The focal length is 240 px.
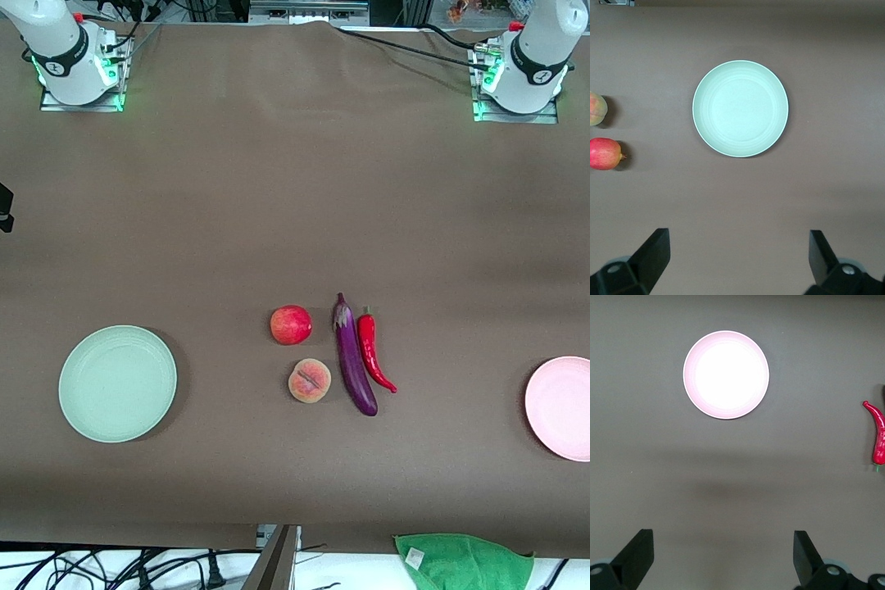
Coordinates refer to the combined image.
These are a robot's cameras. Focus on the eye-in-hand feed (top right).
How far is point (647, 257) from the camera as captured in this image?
12.3cm

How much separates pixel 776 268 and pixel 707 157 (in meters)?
0.33

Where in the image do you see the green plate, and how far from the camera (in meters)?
[740, 109], 0.580 meters

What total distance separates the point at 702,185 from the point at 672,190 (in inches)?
3.08

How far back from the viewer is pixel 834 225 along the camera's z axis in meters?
0.57

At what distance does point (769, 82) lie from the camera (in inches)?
22.22

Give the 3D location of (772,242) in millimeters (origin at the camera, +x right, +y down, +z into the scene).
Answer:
(88, 242, 594)

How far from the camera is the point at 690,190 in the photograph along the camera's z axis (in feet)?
2.02

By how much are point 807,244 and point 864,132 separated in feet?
1.02

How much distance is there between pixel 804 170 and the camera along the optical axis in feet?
1.88

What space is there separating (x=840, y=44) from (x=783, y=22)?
146mm

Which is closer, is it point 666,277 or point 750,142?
point 750,142

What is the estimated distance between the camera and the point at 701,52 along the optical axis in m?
0.59

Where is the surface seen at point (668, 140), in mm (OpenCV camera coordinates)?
(-173, -16, 616)

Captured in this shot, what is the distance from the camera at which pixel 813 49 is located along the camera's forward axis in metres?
0.56

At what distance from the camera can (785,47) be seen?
56.3 cm
